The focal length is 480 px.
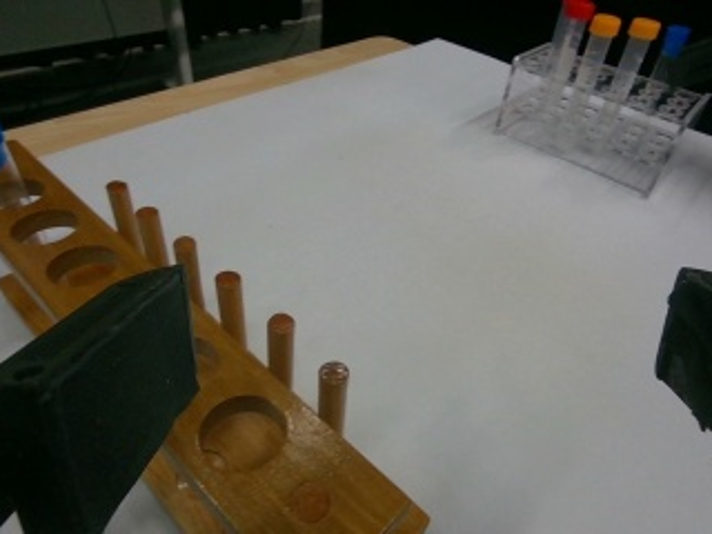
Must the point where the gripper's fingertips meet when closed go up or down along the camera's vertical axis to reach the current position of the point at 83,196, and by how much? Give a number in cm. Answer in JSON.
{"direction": "up", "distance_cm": 5.1}

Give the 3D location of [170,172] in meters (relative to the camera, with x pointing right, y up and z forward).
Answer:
(-0.142, 0.072, 0.377)

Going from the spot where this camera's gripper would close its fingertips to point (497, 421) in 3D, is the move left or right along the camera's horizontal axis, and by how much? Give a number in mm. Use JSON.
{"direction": "right", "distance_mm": 54}

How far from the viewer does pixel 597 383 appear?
10.02 inches

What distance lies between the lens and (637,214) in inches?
15.03

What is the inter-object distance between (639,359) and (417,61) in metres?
0.472

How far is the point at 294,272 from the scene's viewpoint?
0.304 meters

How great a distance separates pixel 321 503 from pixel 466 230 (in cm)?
26.2

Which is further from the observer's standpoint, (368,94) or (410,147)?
(368,94)

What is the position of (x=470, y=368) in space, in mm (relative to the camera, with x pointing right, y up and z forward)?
(62, -54, 257)

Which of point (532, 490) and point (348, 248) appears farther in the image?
point (348, 248)

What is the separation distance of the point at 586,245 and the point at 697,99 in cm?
19.1

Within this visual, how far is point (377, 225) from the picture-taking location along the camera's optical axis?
34.6 centimetres

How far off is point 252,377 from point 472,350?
0.155 metres

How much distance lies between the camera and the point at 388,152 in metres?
0.428

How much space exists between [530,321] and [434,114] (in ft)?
0.927

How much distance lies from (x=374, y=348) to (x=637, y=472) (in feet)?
0.457

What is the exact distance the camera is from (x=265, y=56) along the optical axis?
7.325ft

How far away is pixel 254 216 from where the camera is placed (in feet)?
1.128

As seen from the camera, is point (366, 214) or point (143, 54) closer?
point (366, 214)

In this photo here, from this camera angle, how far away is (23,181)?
0.684 ft

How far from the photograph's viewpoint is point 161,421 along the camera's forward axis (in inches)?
3.14

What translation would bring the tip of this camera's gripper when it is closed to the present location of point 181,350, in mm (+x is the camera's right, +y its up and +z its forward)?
(-45, -12, -26)

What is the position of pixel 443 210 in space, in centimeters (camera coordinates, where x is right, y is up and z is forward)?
(6.8, 4.3, 36.7)

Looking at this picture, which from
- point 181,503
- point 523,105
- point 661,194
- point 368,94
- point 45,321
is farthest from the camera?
point 368,94

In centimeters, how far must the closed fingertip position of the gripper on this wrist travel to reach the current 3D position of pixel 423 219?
25.0

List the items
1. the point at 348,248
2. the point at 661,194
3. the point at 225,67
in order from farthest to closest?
1. the point at 225,67
2. the point at 661,194
3. the point at 348,248
